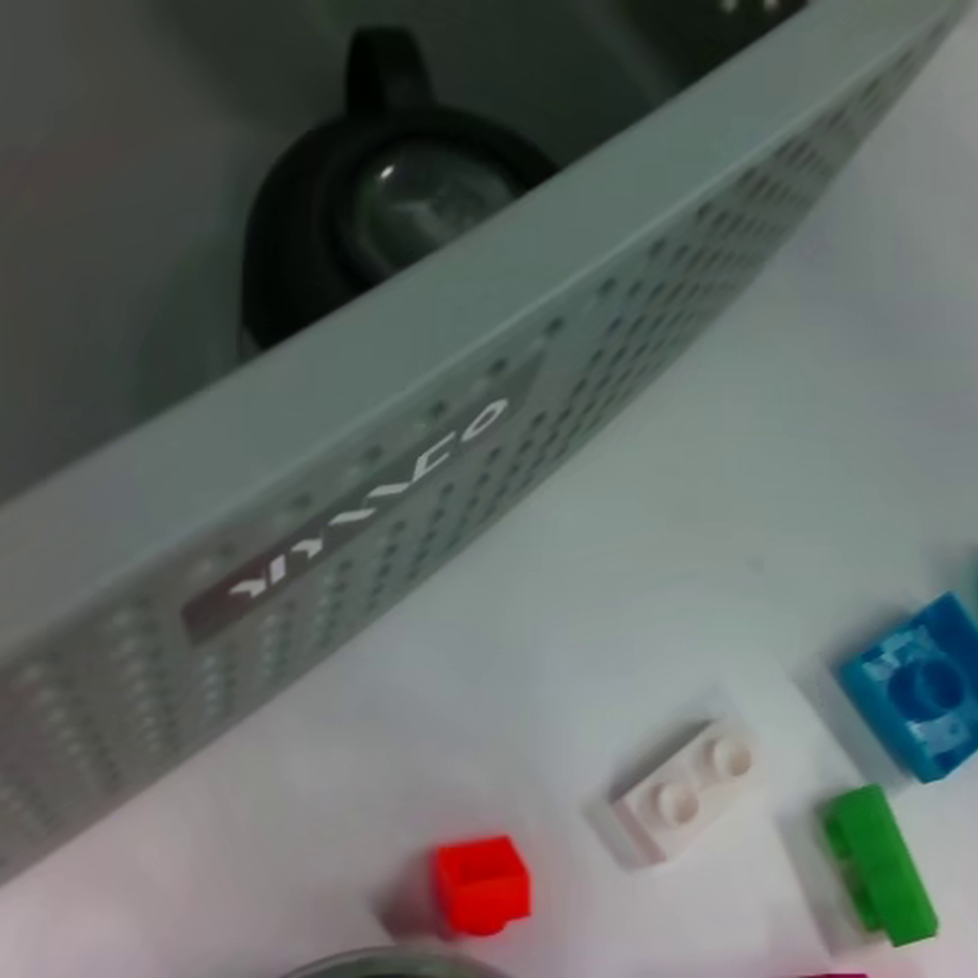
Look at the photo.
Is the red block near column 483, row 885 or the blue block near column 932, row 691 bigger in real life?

the blue block

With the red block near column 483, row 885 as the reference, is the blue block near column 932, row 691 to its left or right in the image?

right

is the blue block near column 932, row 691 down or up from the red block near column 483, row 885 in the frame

up

